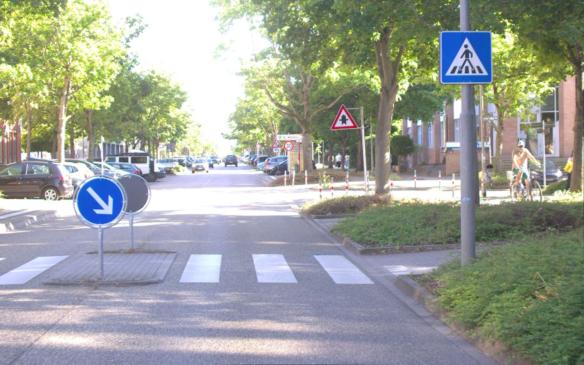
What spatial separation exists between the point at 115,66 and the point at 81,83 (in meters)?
2.51

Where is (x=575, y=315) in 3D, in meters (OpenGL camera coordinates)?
(1.99, -0.95, -7.27)

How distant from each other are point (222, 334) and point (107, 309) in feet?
6.56

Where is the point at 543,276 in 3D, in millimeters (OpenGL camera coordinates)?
(2013, -768, -8271)

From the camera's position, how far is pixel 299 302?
11.6m

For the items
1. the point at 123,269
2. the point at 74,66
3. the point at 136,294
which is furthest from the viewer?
the point at 74,66

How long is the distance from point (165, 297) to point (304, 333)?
340 cm

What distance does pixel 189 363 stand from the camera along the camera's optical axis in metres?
8.01

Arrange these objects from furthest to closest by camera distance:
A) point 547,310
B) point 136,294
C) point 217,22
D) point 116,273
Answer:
point 217,22
point 116,273
point 136,294
point 547,310

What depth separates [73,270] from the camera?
14695 millimetres

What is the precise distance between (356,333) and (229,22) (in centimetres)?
4789

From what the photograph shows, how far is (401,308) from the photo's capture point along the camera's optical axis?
11423mm

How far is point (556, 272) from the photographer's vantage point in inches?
336

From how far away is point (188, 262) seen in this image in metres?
15.8

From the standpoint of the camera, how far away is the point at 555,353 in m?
6.97

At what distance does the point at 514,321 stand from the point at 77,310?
4.80 metres

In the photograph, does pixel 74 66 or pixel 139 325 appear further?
pixel 74 66

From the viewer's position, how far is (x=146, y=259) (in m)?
16.0

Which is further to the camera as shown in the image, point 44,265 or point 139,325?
point 44,265

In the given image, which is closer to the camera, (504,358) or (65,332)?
(504,358)

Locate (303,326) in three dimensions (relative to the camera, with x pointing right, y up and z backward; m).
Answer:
(0.12, -1.39, -9.86)

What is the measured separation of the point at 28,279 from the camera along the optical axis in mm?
13577

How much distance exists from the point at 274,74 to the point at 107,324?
4556 cm
